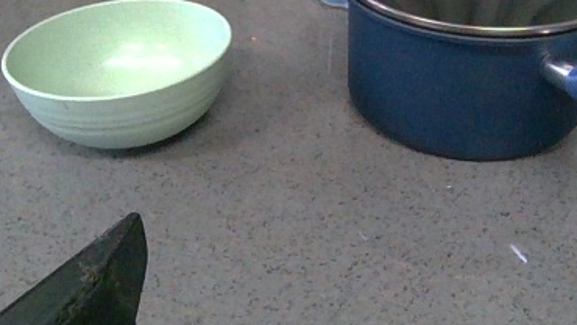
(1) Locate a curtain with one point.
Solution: curtain not found
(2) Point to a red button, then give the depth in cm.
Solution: no red button in this image
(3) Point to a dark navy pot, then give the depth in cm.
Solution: (482, 44), 32.0 cm
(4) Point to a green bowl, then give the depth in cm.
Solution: (117, 69), 43.3 cm
